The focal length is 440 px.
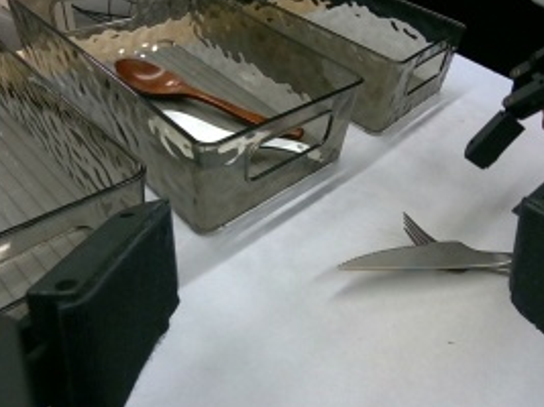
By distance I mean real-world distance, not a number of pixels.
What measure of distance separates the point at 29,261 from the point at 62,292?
0.751 feet

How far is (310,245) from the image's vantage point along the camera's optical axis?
305 mm

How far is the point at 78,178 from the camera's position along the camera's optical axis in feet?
1.016

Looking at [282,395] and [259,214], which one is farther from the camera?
[259,214]

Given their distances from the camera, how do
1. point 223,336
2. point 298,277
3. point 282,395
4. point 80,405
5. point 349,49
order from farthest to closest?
point 349,49
point 298,277
point 223,336
point 282,395
point 80,405

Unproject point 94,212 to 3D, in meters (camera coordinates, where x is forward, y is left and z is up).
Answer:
(0.216, 0.083, -0.004)

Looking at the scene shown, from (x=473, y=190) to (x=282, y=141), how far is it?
174mm

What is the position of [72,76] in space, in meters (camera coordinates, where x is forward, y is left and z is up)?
(0.340, 0.148, 0.095)

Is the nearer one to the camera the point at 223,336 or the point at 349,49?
the point at 223,336

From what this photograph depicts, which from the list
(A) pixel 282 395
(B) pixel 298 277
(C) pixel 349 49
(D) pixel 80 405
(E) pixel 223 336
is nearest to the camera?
(D) pixel 80 405

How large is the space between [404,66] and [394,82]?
0.016 m

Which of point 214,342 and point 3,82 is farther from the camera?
point 3,82

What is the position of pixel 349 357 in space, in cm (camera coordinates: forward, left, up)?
(24.8, -4.4, -8.7)

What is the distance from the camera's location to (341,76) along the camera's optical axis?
34.2 centimetres

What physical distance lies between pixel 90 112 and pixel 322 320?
0.230 meters

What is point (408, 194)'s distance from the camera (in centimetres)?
35.6

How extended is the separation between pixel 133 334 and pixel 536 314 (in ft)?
0.251

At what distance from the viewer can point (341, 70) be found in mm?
340

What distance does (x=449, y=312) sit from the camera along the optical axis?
0.908ft

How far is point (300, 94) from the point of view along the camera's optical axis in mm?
385

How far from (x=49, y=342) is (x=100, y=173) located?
0.221 metres

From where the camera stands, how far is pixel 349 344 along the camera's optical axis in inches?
9.98

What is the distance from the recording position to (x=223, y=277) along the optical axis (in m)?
0.278
